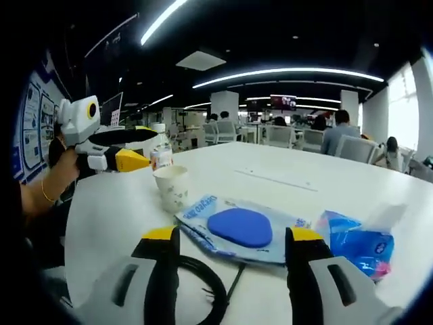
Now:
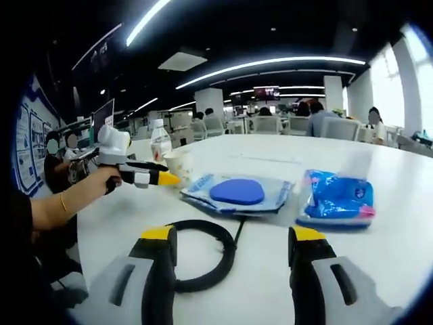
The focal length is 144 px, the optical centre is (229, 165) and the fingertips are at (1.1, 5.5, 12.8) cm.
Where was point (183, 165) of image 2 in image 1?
[174, 188]
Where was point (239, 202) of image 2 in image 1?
[240, 243]
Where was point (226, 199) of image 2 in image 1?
[226, 236]
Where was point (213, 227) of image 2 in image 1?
[206, 271]
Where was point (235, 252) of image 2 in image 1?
[226, 308]
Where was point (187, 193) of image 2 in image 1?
[182, 219]
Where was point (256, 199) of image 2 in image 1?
[262, 242]
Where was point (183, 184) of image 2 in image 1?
[175, 209]
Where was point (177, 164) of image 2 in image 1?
[168, 187]
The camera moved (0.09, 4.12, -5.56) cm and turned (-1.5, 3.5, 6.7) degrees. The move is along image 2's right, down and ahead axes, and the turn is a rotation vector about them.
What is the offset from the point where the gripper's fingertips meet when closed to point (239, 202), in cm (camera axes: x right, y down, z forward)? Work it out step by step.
Match in image 1: (240, 243)
Lens distortion: too large to triangulate
Estimated depth ≈ 24.5 cm
Right of the camera ≈ 1.7 cm
Down from the camera ≈ 6.5 cm
Offset = (right, down, depth) - fingertips = (1.7, 6.5, 24.5) - (1.1, 5.5, 12.8) = (0.6, 1.0, 11.7) cm
Would closing now pinch that exact spot? no
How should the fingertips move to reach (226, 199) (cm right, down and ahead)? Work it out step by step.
Match in image 1: (226, 236)
Lens distortion: too large to triangulate
Estimated depth ≈ 25.7 cm
Right of the camera = (x - centre x) * depth / focal length = (226 - 229) * 25.7 / 144 = -0.5 cm
Down from the camera = (y - centre y) * depth / focal length = (199 - 165) * 25.7 / 144 = 6.1 cm
Offset = (right, down, depth) - fingertips = (-0.5, 6.1, 25.7) - (1.1, 5.5, 12.8) = (-1.6, 0.6, 12.9) cm
Would closing now pinch that exact spot? no
